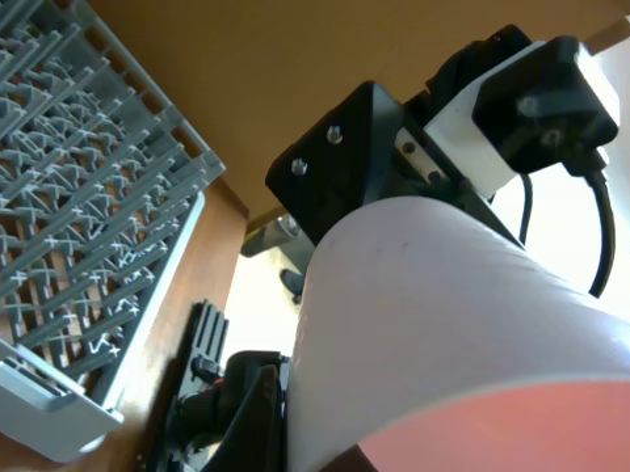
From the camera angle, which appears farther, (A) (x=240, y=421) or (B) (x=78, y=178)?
(B) (x=78, y=178)

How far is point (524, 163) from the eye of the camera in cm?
20.0

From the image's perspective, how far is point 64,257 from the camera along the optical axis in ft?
1.584

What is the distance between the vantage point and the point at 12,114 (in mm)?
482

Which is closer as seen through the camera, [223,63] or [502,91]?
[502,91]

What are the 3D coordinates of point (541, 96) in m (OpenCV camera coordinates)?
(0.091, -0.056, 0.176)

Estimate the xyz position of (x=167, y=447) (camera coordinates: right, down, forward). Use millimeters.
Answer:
(-168, 241, 473)

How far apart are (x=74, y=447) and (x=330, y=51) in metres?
0.668

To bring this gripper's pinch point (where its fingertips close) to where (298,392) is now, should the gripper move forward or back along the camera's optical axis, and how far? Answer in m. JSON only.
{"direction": "back", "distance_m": 0.024}

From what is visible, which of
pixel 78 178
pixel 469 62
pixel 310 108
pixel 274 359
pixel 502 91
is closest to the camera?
pixel 502 91

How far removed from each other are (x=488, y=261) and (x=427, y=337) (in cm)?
2.5

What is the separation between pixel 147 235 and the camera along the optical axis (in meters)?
0.615

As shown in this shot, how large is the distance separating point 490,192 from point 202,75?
0.662 m

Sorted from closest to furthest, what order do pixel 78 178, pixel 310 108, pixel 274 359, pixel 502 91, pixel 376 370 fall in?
pixel 376 370
pixel 502 91
pixel 274 359
pixel 78 178
pixel 310 108

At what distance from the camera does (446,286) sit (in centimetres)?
7.2

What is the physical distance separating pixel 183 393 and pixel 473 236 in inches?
20.44

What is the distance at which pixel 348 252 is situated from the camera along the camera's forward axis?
0.106 meters

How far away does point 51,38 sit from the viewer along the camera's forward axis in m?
0.554

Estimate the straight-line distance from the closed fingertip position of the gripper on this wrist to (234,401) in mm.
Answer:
386

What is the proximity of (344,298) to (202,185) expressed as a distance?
68.1 centimetres

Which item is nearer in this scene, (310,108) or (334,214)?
(334,214)

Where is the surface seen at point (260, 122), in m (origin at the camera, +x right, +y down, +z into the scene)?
(-0.105, -0.218, 0.815)

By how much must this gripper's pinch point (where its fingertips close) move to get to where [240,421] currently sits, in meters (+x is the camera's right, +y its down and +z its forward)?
(-0.006, -0.004, -0.027)

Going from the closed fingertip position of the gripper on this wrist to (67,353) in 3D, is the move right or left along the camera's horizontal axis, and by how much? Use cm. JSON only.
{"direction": "left", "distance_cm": 26.0}

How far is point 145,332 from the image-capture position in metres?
0.511

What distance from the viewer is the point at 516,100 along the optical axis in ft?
0.596

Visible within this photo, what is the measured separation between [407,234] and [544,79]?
0.119m
